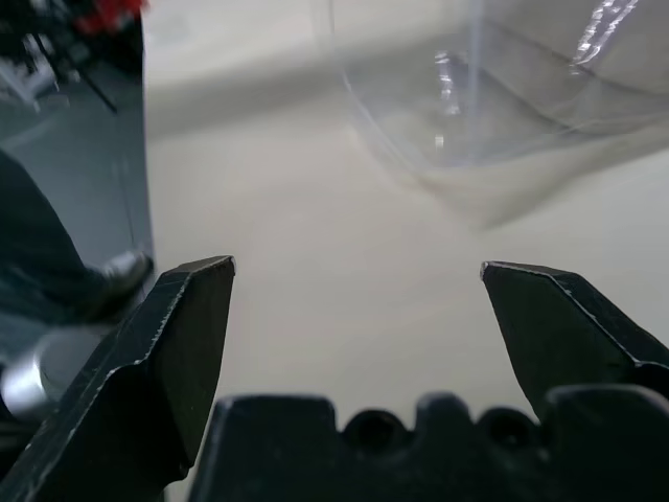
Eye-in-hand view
Operator: Work out how far point (159, 71) is from the camera's viewpoint. Measure in centimetres. Reply in plain English.
Robot: Looking through the camera, point (159, 71) is about 37.5 centimeters away.
Operator: Work out how far point (505, 324) is from the camera's viewpoint. Measure in centimetres. Reply in plain English.
Robot: Looking through the camera, point (505, 324) is about 9.3 centimeters away.
Operator: Work out how far point (645, 166) is from the camera's viewpoint. Measure in centimetres. Reply in plain English.
Robot: Looking through the camera, point (645, 166) is about 21.0 centimeters away.
Operator: Work out how far point (516, 212) is from the camera's viewpoint. Measure in centimetres. Reply in plain English.
Robot: Looking through the camera, point (516, 212) is about 20.6 centimeters away.
Operator: Work out how far point (168, 321) is from the camera's viewpoint. Measure in centimetres. Reply in plain English.
Robot: Looking through the camera, point (168, 321) is about 6.3 centimeters away.
Operator: Work out how far point (555, 318) is from the camera's viewpoint. Measure in centimetres. Reply in plain English.
Robot: Looking through the camera, point (555, 318) is about 7.3 centimeters away.
Operator: How far away from the viewer does point (251, 114) sit? Measure in centimetres. Reply in plain English.
Robot: Along the camera's viewing axis, point (251, 114) is 29.9 centimeters out.
Operator: Could you tell me how far apart point (159, 71) and point (505, 324) really are? Measure in centimetres. Reply in plain English.
Robot: The segment joining point (159, 71) and point (505, 324) has a length of 38.7 centimeters.
